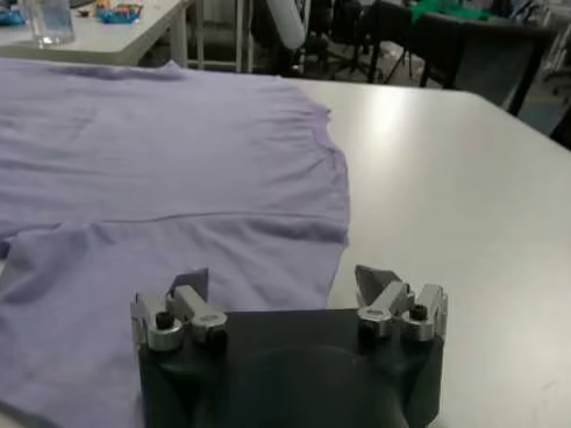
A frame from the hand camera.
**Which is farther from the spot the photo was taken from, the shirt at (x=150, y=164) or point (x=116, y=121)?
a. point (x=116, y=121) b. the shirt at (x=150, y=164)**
a

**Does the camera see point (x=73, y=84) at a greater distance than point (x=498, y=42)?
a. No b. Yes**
a

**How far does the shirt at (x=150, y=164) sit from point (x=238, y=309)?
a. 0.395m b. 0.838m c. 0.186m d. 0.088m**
c

